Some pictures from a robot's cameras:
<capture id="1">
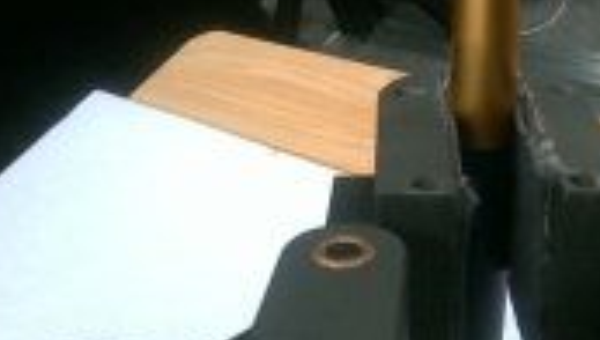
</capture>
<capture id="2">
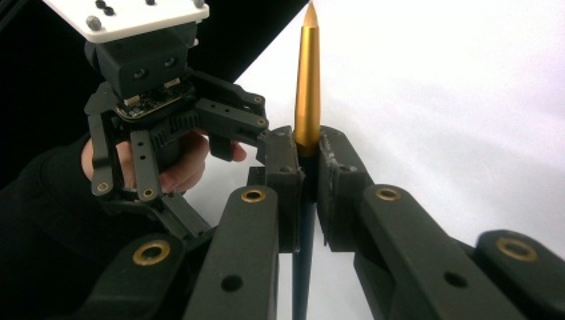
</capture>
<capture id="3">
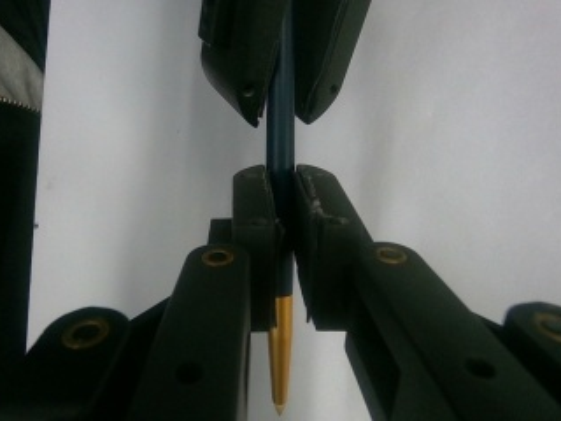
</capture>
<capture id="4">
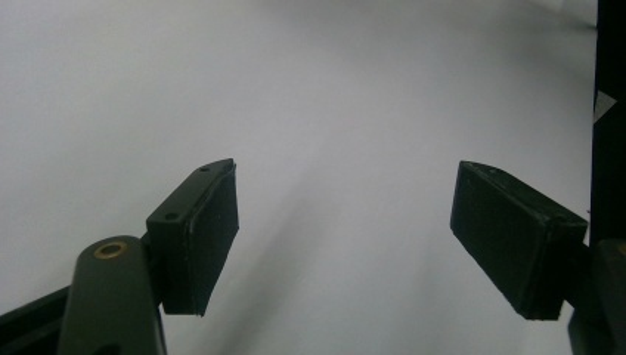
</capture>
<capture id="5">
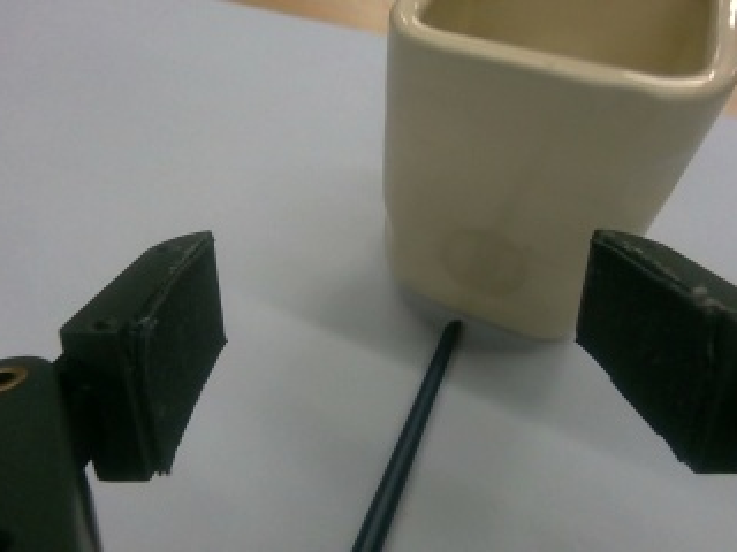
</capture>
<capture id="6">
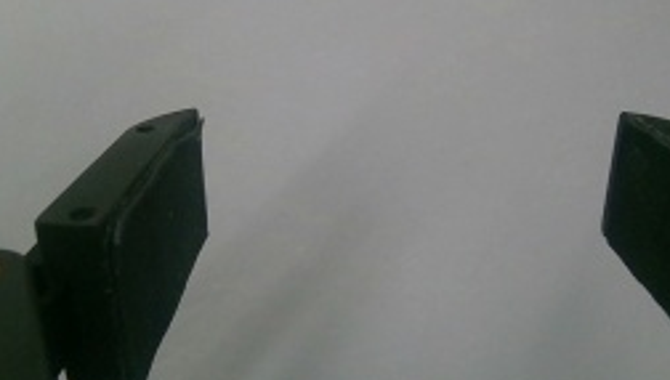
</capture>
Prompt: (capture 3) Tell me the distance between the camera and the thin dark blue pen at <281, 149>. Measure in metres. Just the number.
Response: 0.097

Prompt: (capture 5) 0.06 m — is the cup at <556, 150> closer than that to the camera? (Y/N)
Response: N

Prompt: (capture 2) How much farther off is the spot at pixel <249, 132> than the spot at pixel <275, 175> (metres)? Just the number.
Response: 0.112

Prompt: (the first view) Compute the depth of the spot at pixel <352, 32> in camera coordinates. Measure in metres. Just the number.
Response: 1.678

